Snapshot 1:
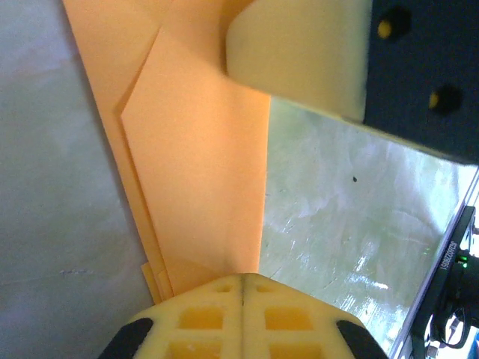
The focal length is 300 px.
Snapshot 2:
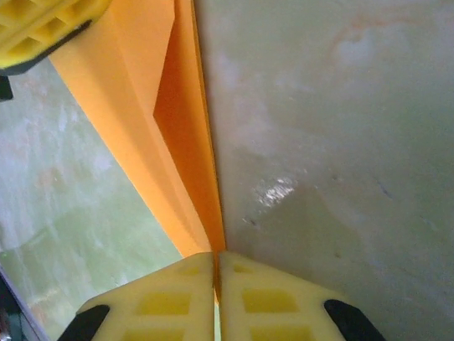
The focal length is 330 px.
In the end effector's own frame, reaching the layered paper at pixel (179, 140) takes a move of 1 centimetre left, 3 centimetres up and 2 centimetres forward.
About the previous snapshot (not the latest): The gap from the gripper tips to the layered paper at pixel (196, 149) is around 4 centimetres.
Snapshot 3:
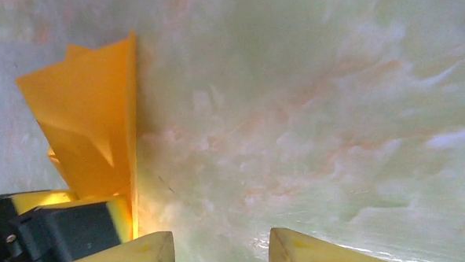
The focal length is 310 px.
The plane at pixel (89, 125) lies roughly 17 centimetres from the fingertips.
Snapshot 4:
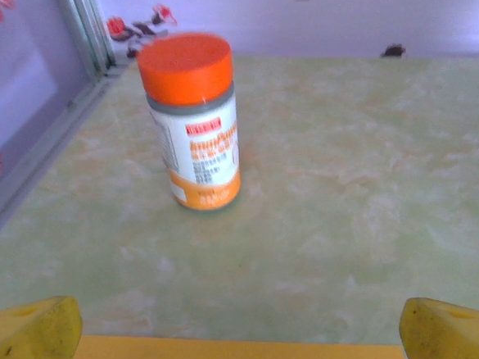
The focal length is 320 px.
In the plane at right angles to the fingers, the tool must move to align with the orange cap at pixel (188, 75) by 3 centimetres left and 5 centimetres up.
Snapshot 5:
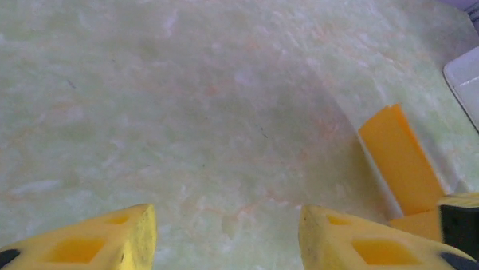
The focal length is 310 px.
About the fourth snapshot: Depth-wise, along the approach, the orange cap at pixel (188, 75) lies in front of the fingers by 10 centimetres.
